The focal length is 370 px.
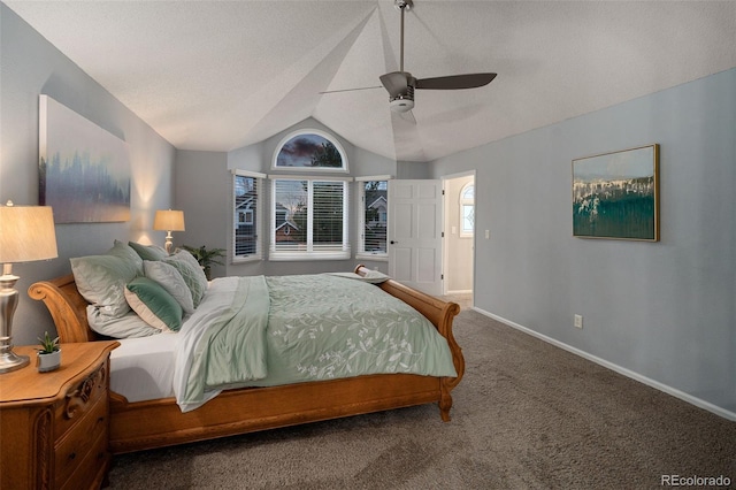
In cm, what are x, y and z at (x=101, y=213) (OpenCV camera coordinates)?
(-202, -24, 281)

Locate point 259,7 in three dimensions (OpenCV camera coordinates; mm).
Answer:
(-758, -1655, 2584)

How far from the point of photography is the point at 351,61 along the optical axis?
3953 mm

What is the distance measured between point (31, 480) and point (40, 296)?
0.93m

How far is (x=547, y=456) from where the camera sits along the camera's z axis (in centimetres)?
208

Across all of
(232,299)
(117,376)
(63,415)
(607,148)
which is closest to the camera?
(63,415)

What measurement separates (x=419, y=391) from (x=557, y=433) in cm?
87

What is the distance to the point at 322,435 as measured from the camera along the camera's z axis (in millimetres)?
2273

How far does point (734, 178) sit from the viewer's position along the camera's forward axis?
2.48 metres

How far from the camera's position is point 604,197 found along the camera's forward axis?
338 cm

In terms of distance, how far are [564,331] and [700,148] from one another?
2016 millimetres

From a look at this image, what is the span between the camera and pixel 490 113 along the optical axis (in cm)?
423

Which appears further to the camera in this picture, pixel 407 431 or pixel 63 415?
pixel 407 431

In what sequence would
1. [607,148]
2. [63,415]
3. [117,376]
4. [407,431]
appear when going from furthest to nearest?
[607,148] > [407,431] > [117,376] > [63,415]

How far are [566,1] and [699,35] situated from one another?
0.86 metres

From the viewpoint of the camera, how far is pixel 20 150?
1966mm

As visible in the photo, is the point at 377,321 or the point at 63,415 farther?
the point at 377,321

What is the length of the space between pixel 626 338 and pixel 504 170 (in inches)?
93.7

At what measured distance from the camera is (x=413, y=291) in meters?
2.95

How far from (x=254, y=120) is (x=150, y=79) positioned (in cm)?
175

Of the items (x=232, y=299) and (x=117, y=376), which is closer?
(x=117, y=376)

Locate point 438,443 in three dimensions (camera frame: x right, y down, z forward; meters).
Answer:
(0.42, 1.17, 2.19)

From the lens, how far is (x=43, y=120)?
2098 mm
